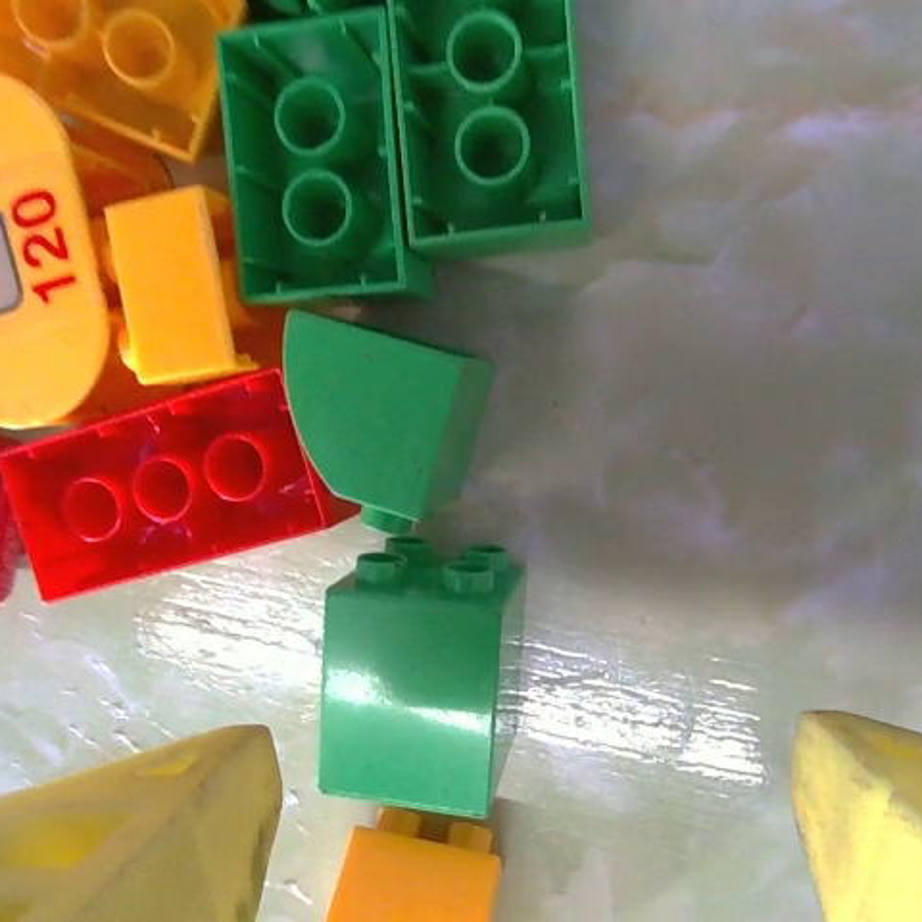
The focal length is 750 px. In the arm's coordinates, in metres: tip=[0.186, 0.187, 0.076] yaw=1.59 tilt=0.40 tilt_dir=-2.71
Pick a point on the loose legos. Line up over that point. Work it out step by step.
Loose legos: at (410, 673)
Going straight down, the gripper lands at: (584, 615)
Gap right in the image ≈ -0.027 m
Gap up in the image ≈ -0.001 m
Image right, in the arm's axes = (cos(yaw), sin(yaw)) = (cos(1.59), sin(1.59)) = (-0.019, 1.000)
Image up, in the arm's axes = (-sin(yaw), cos(yaw)) = (-1.000, -0.019)
Move = gap right * image right + gap up * image up = -0.027 * (-0.019, 1.000) + (-0.001) * (-1.000, -0.019) = (0.002, -0.027) m
New position = tip + move = (0.186, 0.187) + (0.002, -0.027) = (0.188, 0.160) m
Length of the move = sqrt(0.002^2 + (-0.027)^2) = 0.027 m
Already lined up (within 0.02 m)? 0.027 >= 0.02, so no
